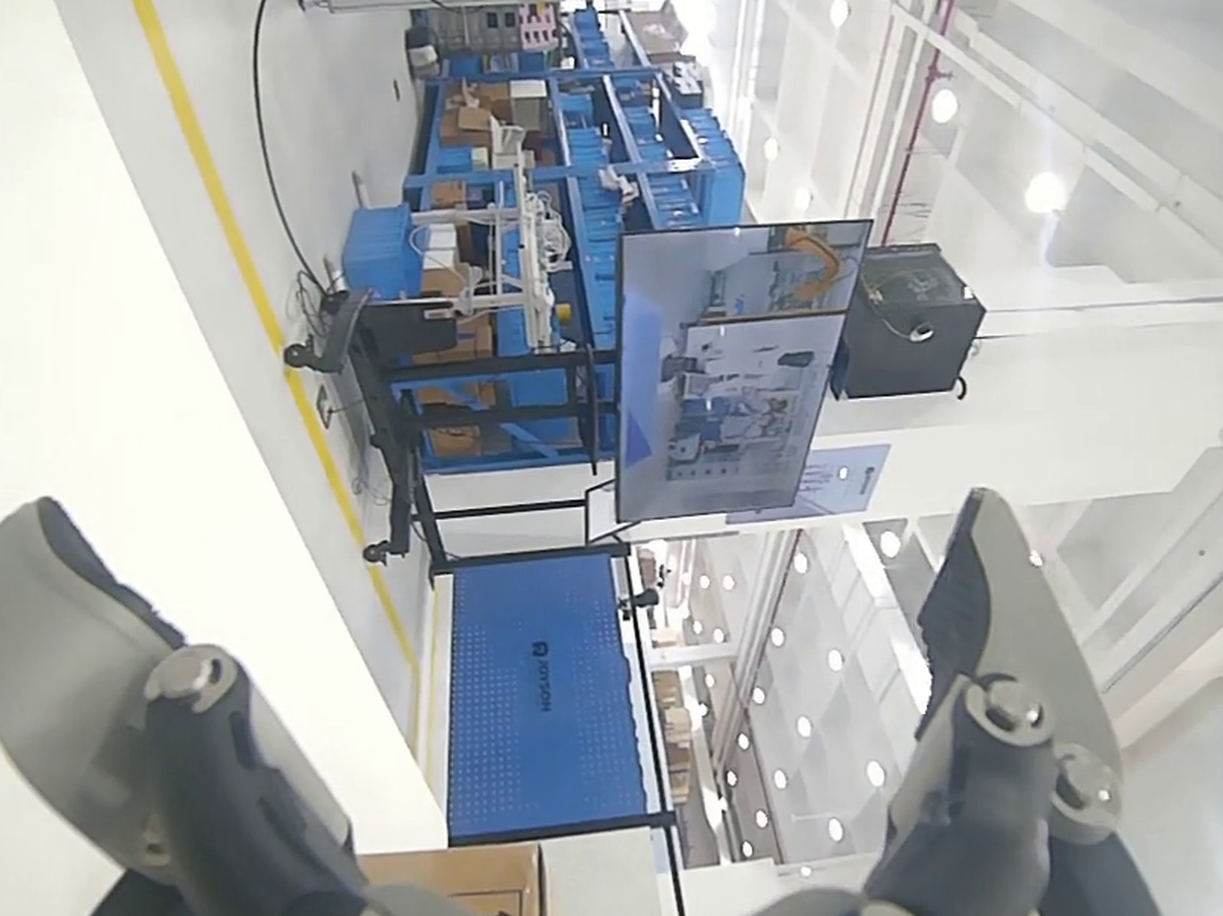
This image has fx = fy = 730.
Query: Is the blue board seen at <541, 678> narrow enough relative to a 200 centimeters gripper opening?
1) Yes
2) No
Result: 1)
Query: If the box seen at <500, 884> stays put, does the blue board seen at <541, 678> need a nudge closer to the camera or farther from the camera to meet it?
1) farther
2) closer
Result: 2)
